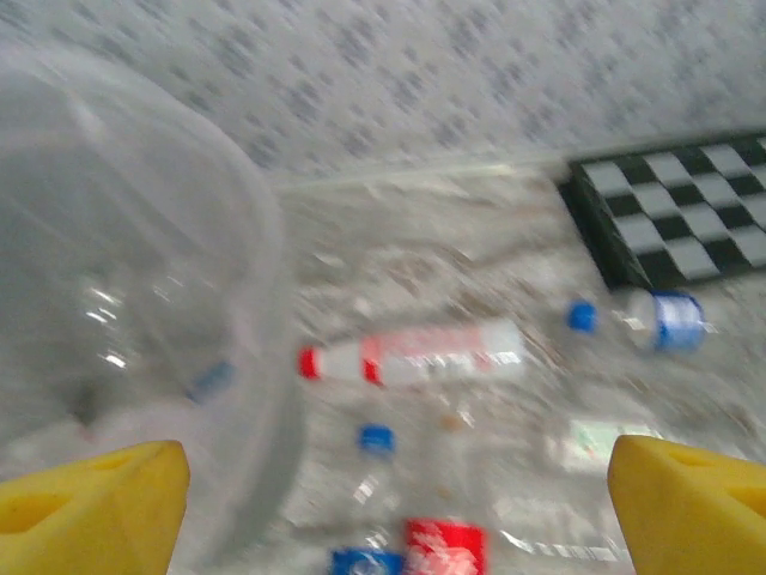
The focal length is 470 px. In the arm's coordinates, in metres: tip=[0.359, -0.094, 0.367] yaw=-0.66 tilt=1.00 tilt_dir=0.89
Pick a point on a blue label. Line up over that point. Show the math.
Blue label: at (679, 312)
Going straight down, the gripper lands at: (379, 545)
Error right in the picture ~ 0.281 m
Error up in the picture ~ 0.196 m
Picture right, in the arm's axes = (cos(yaw), sin(yaw)) = (cos(-0.66), sin(-0.66)) = (0.790, -0.613)
Picture up, in the arm's axes = (-sin(yaw), cos(yaw)) = (0.613, 0.790)
Move = error right * picture right + error up * picture up = 0.281 * (0.790, -0.613) + 0.196 * (0.613, 0.790) = (0.342, -0.017) m
New position = tip + move = (0.359, -0.094) + (0.342, -0.017) = (0.701, -0.111) m
Length of the move = sqrt(0.342**2 + (-0.017)**2) = 0.342 m
Lined up to begin with (within 0.02 m)? 0.342 >= 0.02, so no
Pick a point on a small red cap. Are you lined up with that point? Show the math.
Small red cap: at (306, 356)
Going straight down, the gripper lands at: (379, 545)
Error right in the picture ~ -0.071 m
Error up in the picture ~ 0.158 m
Picture right, in the arm's axes = (cos(yaw), sin(yaw)) = (cos(-0.66), sin(-0.66)) = (0.790, -0.613)
Picture up, in the arm's axes = (-sin(yaw), cos(yaw)) = (0.613, 0.790)
Move = error right * picture right + error up * picture up = -0.071 * (0.790, -0.613) + 0.158 * (0.613, 0.790) = (0.041, 0.168) m
New position = tip + move = (0.359, -0.094) + (0.041, 0.168) = (0.400, 0.074) m
Length of the move = sqrt(0.041**2 + 0.168**2) = 0.173 m
Lined up (within 0.02 m)? 0.173 >= 0.02, so no
